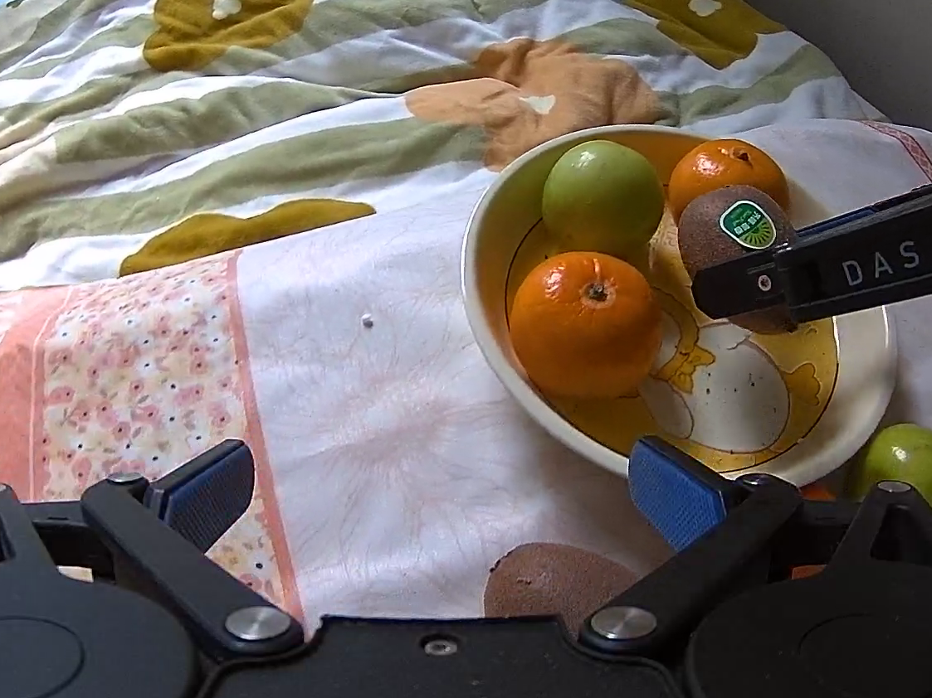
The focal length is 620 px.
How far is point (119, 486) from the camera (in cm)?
9.6
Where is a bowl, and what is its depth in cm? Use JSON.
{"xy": [789, 404], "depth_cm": 23.7}
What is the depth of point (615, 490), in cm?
22.7
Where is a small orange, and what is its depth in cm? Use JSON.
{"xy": [724, 162], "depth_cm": 26.1}
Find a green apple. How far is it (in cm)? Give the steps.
Position in the image: (600, 195)
Edge pixels: (542, 190), (663, 203)
Size in pixels = √((663 - 542)² + (203 - 190)²) = 122 px
Physical size ≈ 5.5 cm
Distance = focal length · physical size / size in pixels = 620 · 5.5 / 122 = 28.0 cm
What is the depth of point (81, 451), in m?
0.24
